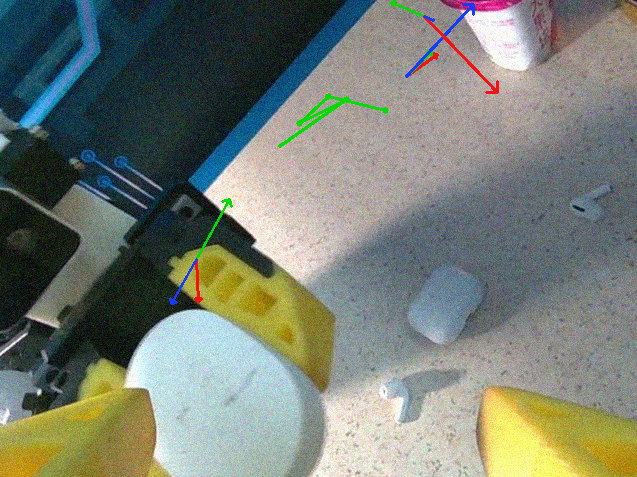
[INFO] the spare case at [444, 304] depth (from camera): 36.8 cm
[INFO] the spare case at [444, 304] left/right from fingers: Right: 10.2 cm
